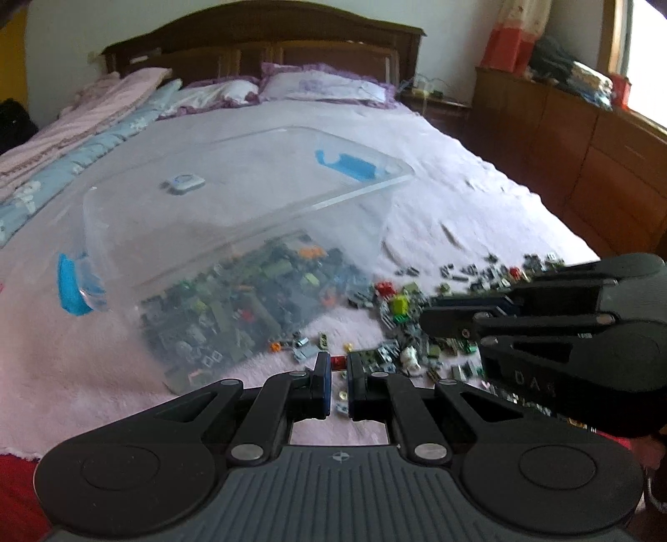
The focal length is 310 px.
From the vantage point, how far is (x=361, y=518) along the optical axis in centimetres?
4.0

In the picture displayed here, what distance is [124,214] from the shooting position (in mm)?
254

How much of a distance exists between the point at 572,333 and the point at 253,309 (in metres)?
0.208

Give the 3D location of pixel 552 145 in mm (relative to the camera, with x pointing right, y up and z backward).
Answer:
(1089, 731, -1217)

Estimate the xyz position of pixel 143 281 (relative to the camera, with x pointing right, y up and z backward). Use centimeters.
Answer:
(-10.6, 0.3, -14.3)

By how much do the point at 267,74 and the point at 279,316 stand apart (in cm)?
177.4

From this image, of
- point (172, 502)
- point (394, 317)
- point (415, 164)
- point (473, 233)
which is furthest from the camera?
point (415, 164)

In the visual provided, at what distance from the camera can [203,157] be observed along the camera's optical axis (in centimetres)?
29.0

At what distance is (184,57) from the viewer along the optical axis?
1335mm

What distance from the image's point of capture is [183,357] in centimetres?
20.6

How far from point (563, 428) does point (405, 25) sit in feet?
7.283

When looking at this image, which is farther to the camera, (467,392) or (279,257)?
(279,257)

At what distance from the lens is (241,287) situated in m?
0.207

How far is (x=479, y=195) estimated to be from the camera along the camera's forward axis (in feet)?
1.981

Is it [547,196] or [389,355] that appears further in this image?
[547,196]

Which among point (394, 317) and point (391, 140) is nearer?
point (394, 317)

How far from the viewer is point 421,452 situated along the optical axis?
5.9cm

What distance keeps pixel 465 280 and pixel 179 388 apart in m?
0.342

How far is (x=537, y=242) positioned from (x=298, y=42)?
1.784 m

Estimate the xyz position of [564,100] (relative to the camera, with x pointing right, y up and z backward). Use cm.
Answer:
(112.1, 93.6, -105.2)

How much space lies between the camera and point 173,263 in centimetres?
15.1

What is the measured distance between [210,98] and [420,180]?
127.1 centimetres

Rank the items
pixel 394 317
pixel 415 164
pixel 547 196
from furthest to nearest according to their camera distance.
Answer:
pixel 547 196, pixel 415 164, pixel 394 317
